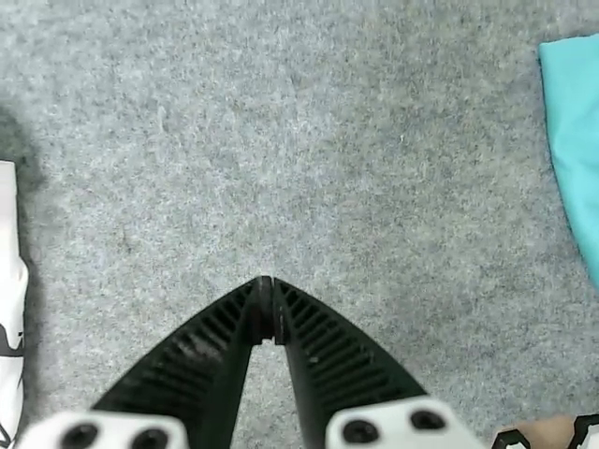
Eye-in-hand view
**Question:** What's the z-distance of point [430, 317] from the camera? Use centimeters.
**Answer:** 25.5 centimeters, roughly.

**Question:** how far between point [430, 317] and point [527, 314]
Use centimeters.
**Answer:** Approximately 5.9 centimeters.

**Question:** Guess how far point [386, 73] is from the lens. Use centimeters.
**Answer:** It's roughly 23.4 centimeters from the lens.

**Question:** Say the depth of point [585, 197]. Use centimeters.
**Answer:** I'd estimate 24.7 centimeters.

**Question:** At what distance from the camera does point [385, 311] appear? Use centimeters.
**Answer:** 25.3 centimeters or so.

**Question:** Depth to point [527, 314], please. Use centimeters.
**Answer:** Around 25.6 centimeters.

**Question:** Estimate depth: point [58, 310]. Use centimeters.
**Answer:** Estimated at 24.9 centimeters.

